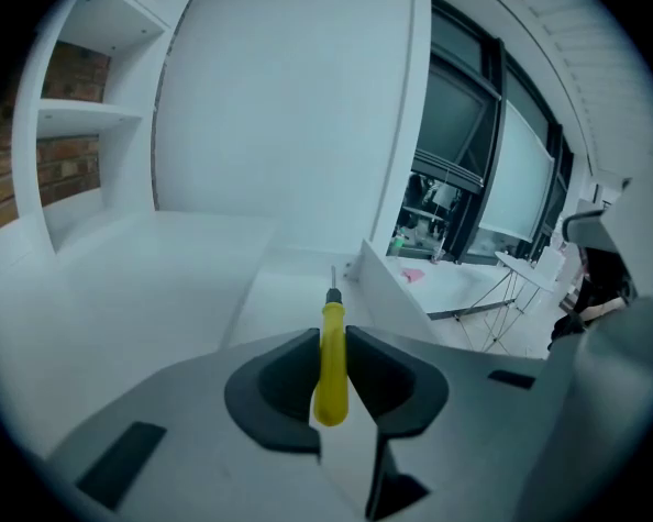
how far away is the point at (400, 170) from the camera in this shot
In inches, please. 23.3
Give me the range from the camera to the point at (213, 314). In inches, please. 5.0
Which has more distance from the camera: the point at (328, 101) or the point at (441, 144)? point at (441, 144)
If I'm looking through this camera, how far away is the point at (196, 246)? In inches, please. 8.6
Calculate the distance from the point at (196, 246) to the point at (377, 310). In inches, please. 13.0
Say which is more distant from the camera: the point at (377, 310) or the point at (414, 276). point at (414, 276)
